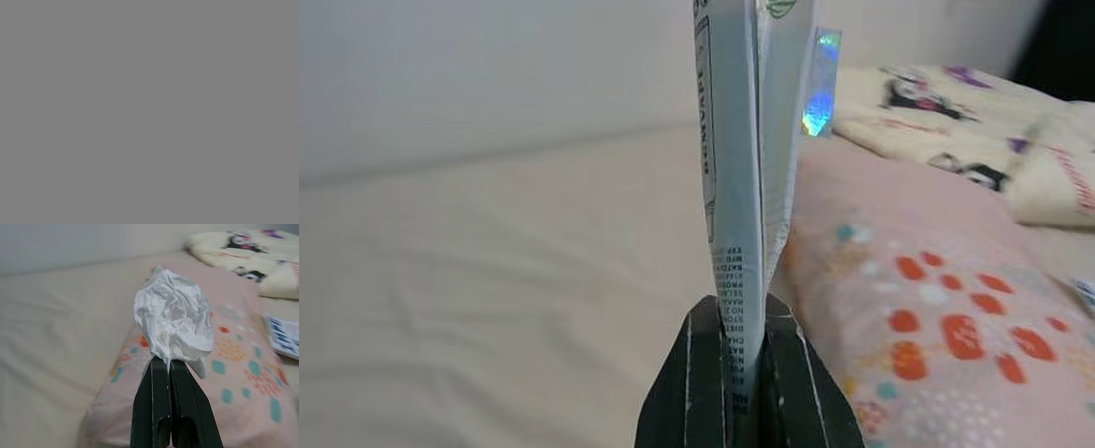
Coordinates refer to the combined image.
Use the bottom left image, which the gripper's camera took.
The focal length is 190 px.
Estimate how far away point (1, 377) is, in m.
0.478
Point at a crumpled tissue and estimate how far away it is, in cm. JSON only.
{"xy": [175, 319], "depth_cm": 12.0}
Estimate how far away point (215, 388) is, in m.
0.313
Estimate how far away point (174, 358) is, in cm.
10.2
